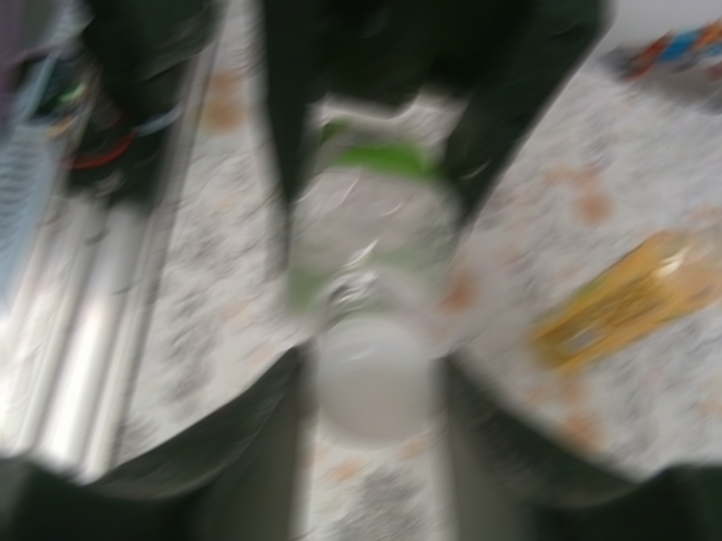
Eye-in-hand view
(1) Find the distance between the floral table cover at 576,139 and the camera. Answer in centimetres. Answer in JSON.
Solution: {"estimate_cm": 70.2}
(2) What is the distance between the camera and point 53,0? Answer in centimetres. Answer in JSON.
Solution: {"estimate_cm": 56.2}
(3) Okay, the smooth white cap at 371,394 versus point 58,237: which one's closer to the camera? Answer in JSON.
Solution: {"estimate": "smooth white cap at 371,394"}
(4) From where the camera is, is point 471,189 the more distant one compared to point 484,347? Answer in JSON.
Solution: {"estimate": false}
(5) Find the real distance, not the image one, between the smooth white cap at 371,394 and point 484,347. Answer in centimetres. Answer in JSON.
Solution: {"estimate_cm": 41.2}
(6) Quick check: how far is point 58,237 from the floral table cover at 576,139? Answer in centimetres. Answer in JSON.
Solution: {"estimate_cm": 55.7}
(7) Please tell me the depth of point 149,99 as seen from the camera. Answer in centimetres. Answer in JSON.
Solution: {"estimate_cm": 48.4}
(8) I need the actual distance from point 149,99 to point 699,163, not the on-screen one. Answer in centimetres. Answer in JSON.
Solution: {"estimate_cm": 66.4}
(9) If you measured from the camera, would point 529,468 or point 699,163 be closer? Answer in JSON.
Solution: {"estimate": "point 529,468"}
